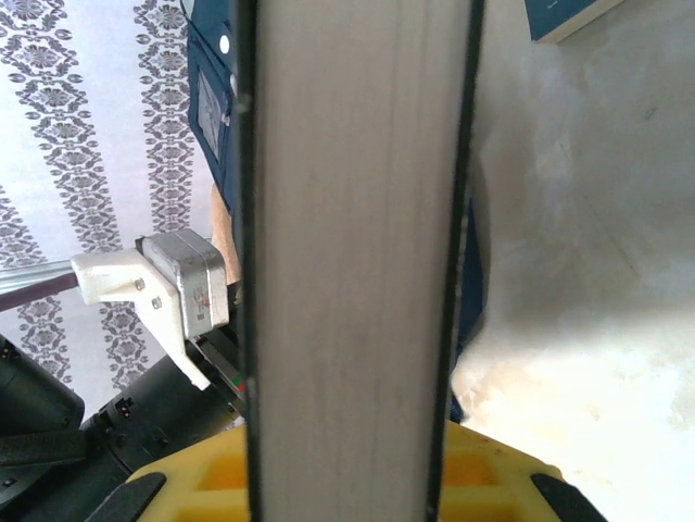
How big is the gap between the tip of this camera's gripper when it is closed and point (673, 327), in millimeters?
119

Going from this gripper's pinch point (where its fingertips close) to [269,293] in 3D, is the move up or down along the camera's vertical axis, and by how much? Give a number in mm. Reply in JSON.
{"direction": "up", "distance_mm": 32}

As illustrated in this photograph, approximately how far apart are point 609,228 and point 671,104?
4.4cm

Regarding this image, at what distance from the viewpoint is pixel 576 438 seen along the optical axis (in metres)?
0.18

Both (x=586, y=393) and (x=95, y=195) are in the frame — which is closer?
(x=586, y=393)

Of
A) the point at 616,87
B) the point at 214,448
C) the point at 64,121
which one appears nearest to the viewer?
the point at 214,448

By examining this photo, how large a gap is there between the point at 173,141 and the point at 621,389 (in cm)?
64.9

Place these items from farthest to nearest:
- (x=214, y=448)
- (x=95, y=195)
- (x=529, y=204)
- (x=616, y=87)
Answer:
(x=95, y=195)
(x=529, y=204)
(x=616, y=87)
(x=214, y=448)

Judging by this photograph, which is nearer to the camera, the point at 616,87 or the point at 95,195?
the point at 616,87

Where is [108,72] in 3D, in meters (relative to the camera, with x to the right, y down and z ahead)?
(-0.282, -0.227, 0.497)

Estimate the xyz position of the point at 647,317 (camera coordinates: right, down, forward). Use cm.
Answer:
(10.5, 1.8, 14.8)

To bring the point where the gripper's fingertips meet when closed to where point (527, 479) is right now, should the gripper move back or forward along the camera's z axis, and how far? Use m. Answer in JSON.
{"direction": "back", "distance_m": 0.022}

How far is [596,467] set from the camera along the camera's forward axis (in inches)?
2.53

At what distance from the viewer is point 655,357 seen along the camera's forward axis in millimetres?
148

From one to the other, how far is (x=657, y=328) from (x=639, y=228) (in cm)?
3.5

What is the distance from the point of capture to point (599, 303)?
0.534 ft

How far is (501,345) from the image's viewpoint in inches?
8.40

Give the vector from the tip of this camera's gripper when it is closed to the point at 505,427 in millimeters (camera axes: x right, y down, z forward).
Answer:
(82, 49, 128)

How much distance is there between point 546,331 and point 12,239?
33.82 inches

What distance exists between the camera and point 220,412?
0.24 m

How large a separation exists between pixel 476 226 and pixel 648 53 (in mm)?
98

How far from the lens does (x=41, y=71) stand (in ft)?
1.53

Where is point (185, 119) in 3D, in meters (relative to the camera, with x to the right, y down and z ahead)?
(-0.233, -0.210, 0.608)

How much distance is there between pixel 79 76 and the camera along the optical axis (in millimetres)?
489

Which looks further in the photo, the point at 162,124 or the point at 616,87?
the point at 162,124

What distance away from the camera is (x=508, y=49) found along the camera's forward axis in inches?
6.97

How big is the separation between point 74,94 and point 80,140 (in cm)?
8.7
